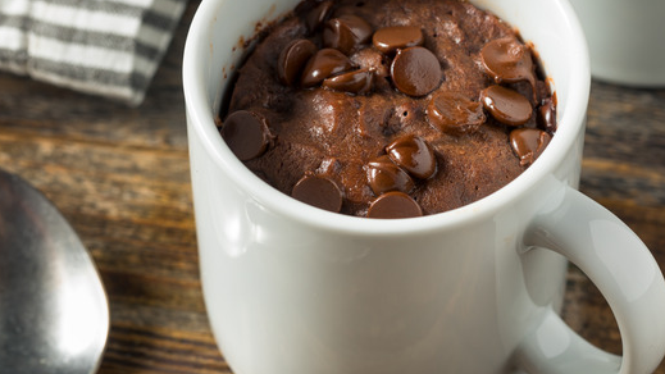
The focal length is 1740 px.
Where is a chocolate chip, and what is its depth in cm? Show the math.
Pixel: (455, 113)
Edges: (427, 106), (484, 119)
Size in pixels = sqrt((484 - 427)^2 + (119 - 106)^2) = 58 px
Actual size: about 1.2 cm
Distance = focal length * actual size / size in pixels = 1740 * 1.2 / 58 = 36.0 cm
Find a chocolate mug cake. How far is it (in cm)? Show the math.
Pixel: (387, 103)
Edges: (226, 105), (554, 103)
Size in pixels = sqrt((554 - 226)^2 + (105 - 103)^2) = 328 px
Actual size: about 7.0 cm
Distance = focal length * actual size / size in pixels = 1740 * 7.0 / 328 = 37.1 cm
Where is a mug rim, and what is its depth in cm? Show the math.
Pixel: (351, 222)
Edges: (182, 83), (590, 76)
Size in pixels = sqrt((590 - 182)^2 + (83 - 76)^2) = 408 px
Actual size: about 8.2 cm
Distance = focal length * actual size / size in pixels = 1740 * 8.2 / 408 = 35.0 cm
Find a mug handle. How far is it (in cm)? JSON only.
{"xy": [620, 292], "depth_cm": 34.0}
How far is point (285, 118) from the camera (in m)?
0.37
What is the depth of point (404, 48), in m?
0.38
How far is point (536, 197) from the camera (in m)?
0.34
